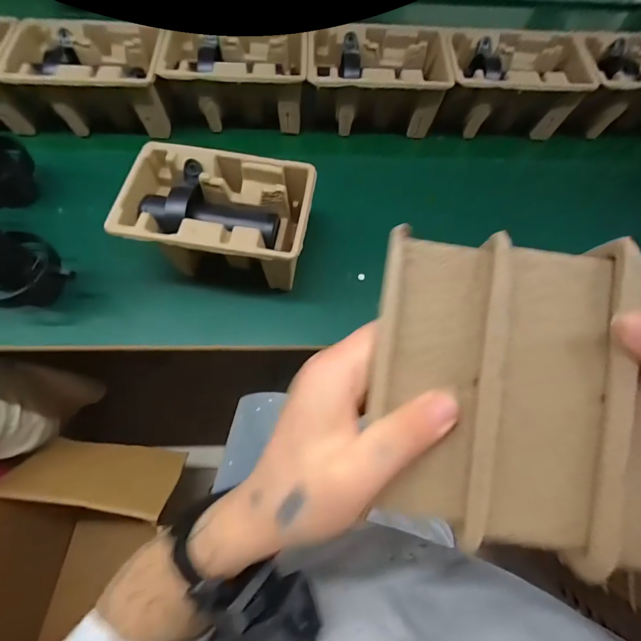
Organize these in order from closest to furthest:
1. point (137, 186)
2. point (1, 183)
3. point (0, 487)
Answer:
point (137, 186)
point (1, 183)
point (0, 487)

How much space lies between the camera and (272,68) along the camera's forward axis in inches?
20.79

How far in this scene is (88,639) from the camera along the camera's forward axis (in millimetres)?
226

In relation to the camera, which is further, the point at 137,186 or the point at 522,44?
the point at 522,44

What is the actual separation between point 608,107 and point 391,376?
26.19 inches

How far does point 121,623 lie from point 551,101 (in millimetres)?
807

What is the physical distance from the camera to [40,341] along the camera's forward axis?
0.692m

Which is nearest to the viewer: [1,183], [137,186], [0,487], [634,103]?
[137,186]

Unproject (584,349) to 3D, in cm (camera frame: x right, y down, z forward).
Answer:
(11.0, 1.2, 14.5)

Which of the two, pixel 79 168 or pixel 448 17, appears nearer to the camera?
pixel 79 168

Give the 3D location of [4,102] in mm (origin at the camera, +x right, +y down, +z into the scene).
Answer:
(-486, -334, 537)

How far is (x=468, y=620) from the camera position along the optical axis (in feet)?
0.728

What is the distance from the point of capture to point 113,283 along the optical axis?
601mm

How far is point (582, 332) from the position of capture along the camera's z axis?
14.6 cm

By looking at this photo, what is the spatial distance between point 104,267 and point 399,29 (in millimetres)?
615

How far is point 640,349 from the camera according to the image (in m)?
0.135

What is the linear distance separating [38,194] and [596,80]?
859mm

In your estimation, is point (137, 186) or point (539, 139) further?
point (539, 139)

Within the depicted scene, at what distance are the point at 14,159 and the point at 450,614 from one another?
714 mm

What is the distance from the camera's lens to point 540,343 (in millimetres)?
151

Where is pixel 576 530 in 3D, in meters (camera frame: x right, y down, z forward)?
(0.105, 0.086, 0.143)

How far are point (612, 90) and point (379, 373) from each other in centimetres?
64.2

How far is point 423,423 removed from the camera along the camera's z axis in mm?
150
